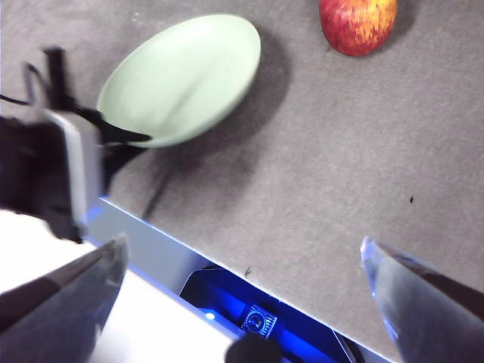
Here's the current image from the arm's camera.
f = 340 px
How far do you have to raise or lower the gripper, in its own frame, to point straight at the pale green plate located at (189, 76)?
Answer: The gripper's vertical error to the pale green plate located at (189, 76), expressed in its own frame, is 1.6 inches up.
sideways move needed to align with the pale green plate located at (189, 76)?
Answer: With respect to the gripper tips, the lateral displacement of the pale green plate is 2.8 inches left.
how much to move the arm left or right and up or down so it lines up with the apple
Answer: The alignment correction needed for the apple in the gripper's frame is 3.9 inches right and 3.6 inches up.
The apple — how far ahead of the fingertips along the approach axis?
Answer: The remaining forward travel before the fingers are even with the apple is 8.8 inches.
